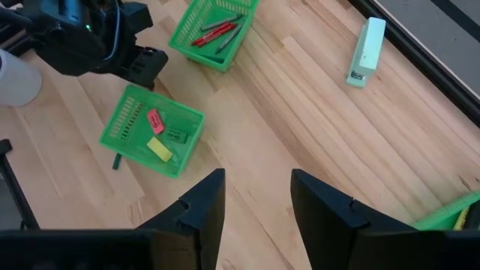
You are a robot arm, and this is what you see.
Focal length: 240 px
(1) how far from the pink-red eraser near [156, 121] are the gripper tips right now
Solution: 14.8 inches
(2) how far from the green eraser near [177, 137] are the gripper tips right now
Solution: 14.0 inches
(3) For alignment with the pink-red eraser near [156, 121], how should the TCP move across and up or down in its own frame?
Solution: 6.3 inches to the left, 2.9 inches down
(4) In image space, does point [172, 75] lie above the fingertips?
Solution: yes
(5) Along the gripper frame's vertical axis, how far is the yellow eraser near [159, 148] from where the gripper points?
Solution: 4.7 inches down
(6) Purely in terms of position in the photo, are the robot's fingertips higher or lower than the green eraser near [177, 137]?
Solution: lower
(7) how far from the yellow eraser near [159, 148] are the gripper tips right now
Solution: 14.3 inches
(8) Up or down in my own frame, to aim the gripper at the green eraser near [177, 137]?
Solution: down
